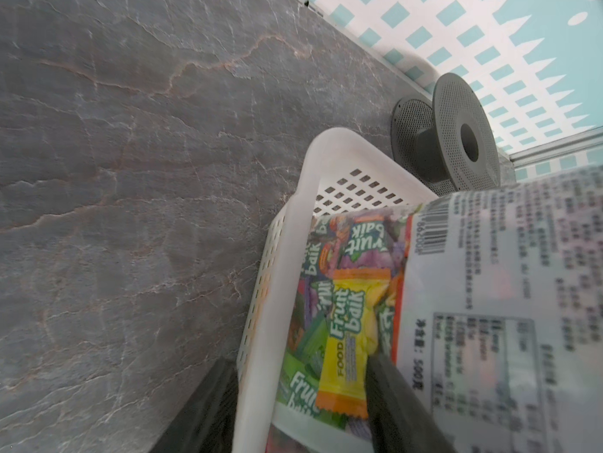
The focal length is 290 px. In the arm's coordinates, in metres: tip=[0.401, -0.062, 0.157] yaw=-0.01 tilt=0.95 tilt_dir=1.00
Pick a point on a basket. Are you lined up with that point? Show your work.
Basket: at (350, 176)
Going straight down, the gripper lands at: (178, 336)
Offset right in the picture ≈ 0.087 m
Offset up in the picture ≈ 0.105 m
Picture right, in the arm's axes = (cos(yaw), sin(yaw)) = (cos(-0.01), sin(-0.01)) = (1.000, -0.010)
Picture up, in the arm's axes = (-sin(yaw), cos(yaw)) = (0.010, 1.000)
Move = offset right × picture right + offset up × picture up = 0.087 × (1.000, -0.010) + 0.105 × (0.010, 1.000) = (0.088, 0.104) m
Target = tip + move = (0.401, -0.062) + (0.088, 0.104) = (0.489, 0.042) m
Length of the move = √(0.088² + 0.104²) = 0.136 m
Lined up (within 0.02 m)? 0.136 ≥ 0.02, so no
